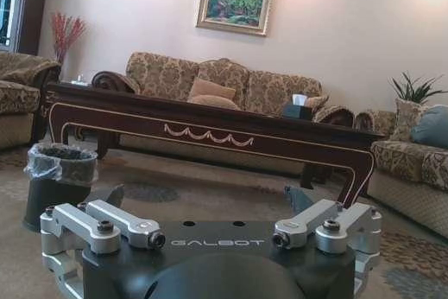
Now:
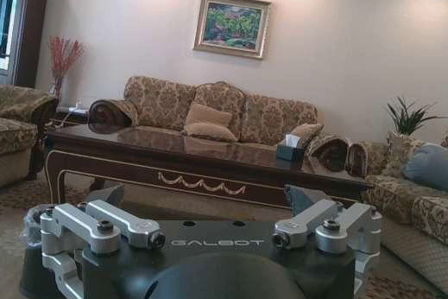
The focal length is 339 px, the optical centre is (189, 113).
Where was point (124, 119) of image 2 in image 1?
[127, 90]
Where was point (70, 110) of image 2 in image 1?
[72, 83]
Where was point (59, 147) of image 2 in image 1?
[62, 99]
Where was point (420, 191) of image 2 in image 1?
[430, 149]
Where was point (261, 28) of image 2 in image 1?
[265, 5]
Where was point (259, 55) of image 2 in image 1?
[262, 32]
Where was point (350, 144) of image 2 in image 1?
[355, 114]
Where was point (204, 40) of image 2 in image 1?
[206, 17]
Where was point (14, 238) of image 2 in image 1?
[17, 187]
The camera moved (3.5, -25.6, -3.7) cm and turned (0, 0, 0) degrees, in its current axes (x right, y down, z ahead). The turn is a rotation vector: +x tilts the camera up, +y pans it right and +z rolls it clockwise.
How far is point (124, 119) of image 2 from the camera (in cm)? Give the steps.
In image 1: (127, 90)
Lens distortion: small
Without the rotation = (127, 90) rotated by (0, 0, 0) degrees = (127, 90)
Shift in y = 90 - 119 = -29 px
Pixels from centre = 90 - 113 = -23 px
Depth = (focal length × move down - pixels from centre × move ahead) / shift = (339 × (-25.6) - (-23) × (-3.7)) / (-29) = (-8678.4 - 85.1) / (-29) = -8763.5 / (-29) = 302.2 cm
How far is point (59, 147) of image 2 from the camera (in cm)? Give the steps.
In image 1: (62, 99)
Lens distortion: small
Without the rotation = (62, 99) rotated by (0, 0, 0) degrees = (62, 99)
Shift in y = 99 - 147 = -48 px
Pixels from centre = 99 - 113 = -14 px
Depth = (focal length × move down - pixels from centre × move ahead) / shift = (339 × (-25.6) - (-14) × (-3.7)) / (-48) = (-8678.4 - 51.8) / (-48) = -8730.2 / (-48) = 181.9 cm
